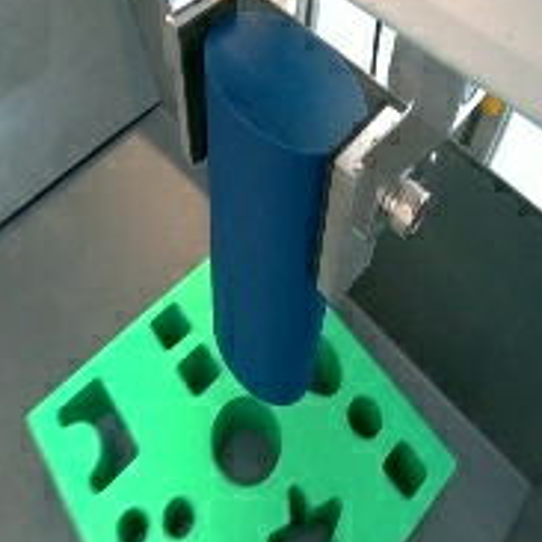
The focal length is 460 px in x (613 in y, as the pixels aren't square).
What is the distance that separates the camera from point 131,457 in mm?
374

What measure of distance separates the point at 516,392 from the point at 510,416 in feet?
0.06

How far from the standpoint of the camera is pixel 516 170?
410 millimetres

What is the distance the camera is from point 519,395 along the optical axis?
371 millimetres

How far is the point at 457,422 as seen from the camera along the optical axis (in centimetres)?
40.7

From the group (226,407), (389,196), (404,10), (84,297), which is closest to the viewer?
(404,10)

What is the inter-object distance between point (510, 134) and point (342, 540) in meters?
0.29

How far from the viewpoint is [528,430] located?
1.229 ft

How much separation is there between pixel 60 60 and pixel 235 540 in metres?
0.43

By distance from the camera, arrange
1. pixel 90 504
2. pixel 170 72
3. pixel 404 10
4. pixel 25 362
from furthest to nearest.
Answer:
pixel 170 72 > pixel 25 362 > pixel 90 504 > pixel 404 10

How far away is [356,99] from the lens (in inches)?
5.30

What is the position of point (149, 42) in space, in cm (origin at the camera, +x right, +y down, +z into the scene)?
(-14.4, -20.3, 54.5)

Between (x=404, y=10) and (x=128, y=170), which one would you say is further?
(x=128, y=170)

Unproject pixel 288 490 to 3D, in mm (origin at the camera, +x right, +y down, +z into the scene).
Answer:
(13, 118, 329)

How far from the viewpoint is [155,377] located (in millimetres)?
358

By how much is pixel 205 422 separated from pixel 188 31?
25.1 centimetres

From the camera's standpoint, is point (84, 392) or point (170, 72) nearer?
point (84, 392)

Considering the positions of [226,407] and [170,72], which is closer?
[226,407]

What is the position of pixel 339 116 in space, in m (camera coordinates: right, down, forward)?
(0.019, -0.032, 0.128)

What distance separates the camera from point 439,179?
36.4 centimetres

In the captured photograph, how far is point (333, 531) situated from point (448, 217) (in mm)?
202

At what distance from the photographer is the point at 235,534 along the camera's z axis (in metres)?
0.31

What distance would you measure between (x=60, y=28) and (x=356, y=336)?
1.336 ft
